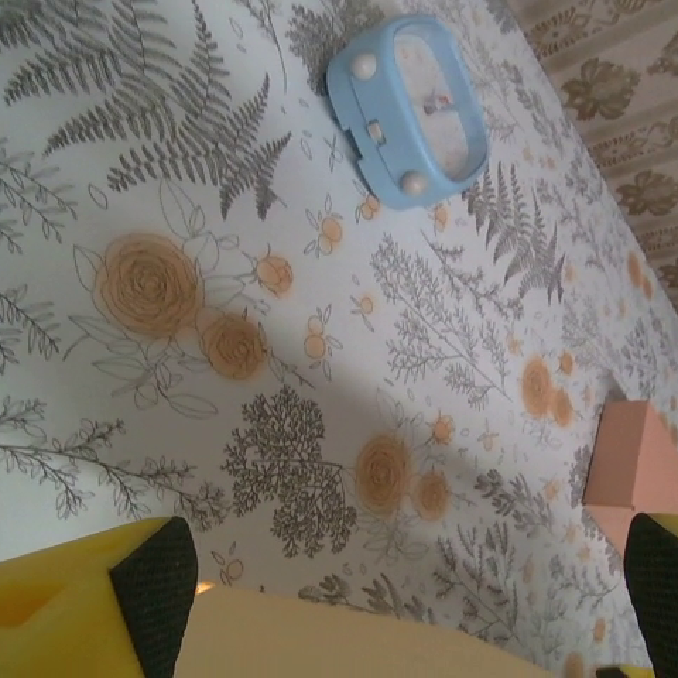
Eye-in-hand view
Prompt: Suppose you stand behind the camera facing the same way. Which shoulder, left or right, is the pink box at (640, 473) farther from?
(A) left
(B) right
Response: (A)

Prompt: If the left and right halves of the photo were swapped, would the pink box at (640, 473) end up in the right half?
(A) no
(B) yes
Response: (A)

